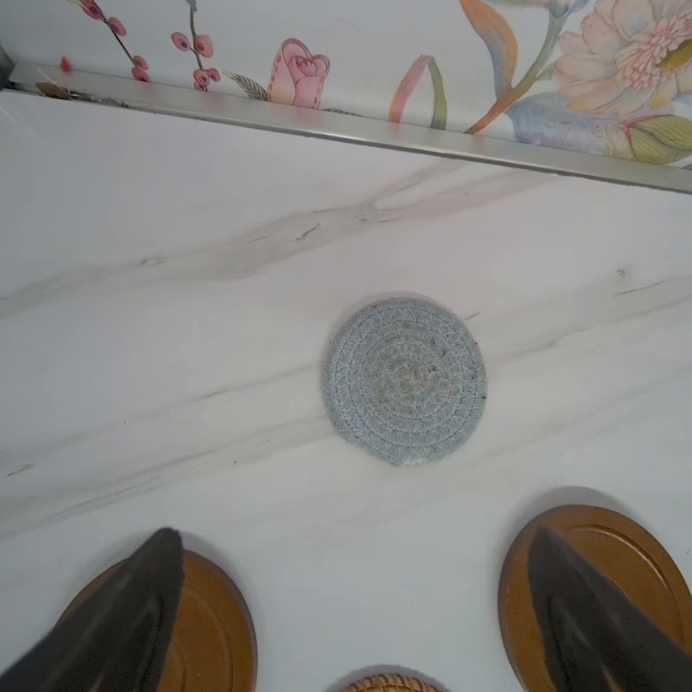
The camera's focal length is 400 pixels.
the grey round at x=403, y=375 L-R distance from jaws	Right: 3.5 centimeters
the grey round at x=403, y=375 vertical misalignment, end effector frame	Down: 6.3 centimeters
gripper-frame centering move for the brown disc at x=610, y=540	Right: 15.1 centimeters, then down: 12.4 centimeters
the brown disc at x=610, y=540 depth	23.5 centimeters
